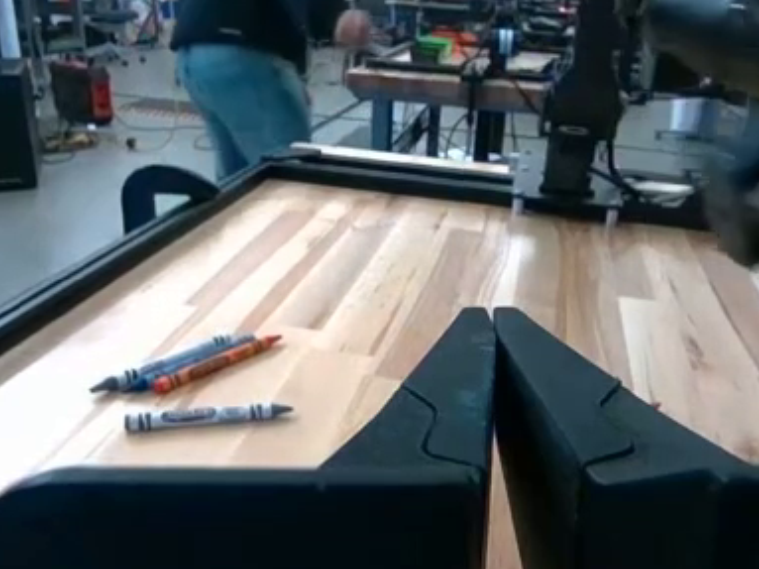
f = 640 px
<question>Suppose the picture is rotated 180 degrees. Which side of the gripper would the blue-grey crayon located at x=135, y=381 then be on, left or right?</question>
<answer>right</answer>
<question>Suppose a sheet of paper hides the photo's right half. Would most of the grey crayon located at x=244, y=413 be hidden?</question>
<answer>no</answer>
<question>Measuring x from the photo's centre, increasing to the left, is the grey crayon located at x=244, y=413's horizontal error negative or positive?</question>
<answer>positive</answer>
